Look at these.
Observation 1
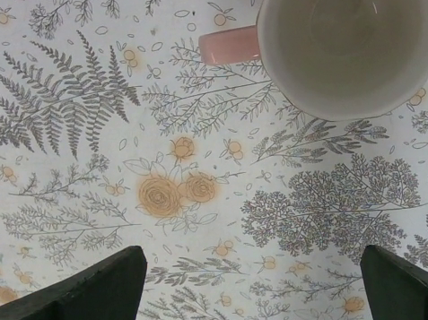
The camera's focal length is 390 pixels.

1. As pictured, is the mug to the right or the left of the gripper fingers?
right
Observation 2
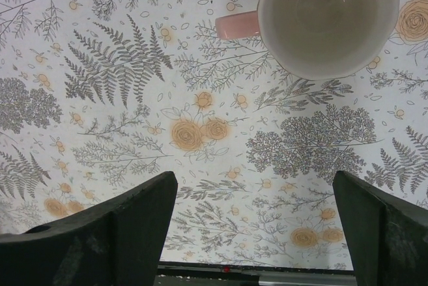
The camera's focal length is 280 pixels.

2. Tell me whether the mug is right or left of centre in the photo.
right
